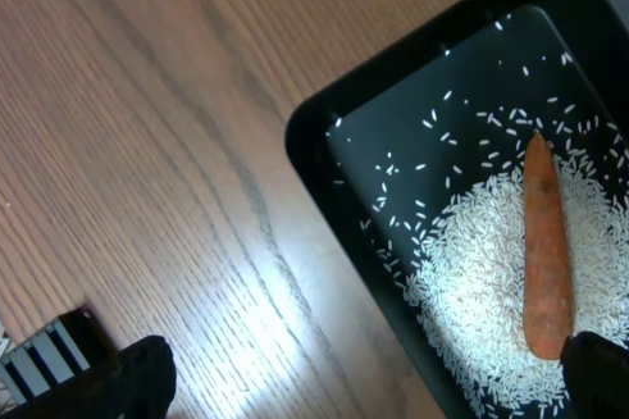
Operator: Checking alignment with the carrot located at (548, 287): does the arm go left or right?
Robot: right
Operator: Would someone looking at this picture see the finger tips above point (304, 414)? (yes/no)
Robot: yes
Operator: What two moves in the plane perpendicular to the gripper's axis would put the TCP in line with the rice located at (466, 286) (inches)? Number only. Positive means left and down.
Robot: [-2.5, 3.3]
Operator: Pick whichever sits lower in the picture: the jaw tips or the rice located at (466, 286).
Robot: the jaw tips
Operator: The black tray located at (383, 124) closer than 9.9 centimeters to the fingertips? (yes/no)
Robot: no
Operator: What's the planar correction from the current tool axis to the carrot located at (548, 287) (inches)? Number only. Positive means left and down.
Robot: [-4.1, 2.7]
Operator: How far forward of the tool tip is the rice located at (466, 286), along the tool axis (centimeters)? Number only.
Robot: 14.1
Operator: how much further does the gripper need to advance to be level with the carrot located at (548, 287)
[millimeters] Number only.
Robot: 119
